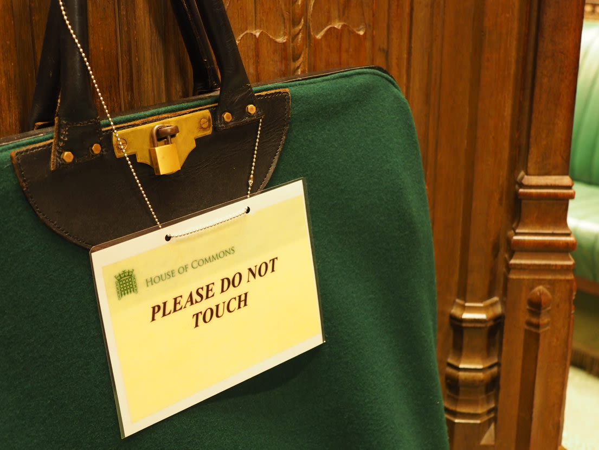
Question: Is the yellow sign's width under 50 cm? Write 1 for yes and 0 for no.
Answer: 1

Question: how far is it the black leather trim @ (x=172, y=197) to the brass clasp @ (x=166, y=132)
(in cm) A rough figure will do. Use a full sentence.
Answer: The actual distance between the black leather trim @ (x=172, y=197) and the brass clasp @ (x=166, y=132) is close to 6 cm.

Question: How far from the camera would you say the brass clasp is? (in cm) A rough figure will do. Use a full sentence.
Answer: The distance between the lens and the brass clasp is 85 cm.

Question: What depth does the camera see the yellow sign at? (in cm) A rough figure will do. Use a full sentence.
Answer: The depth of the yellow sign is 90 cm.

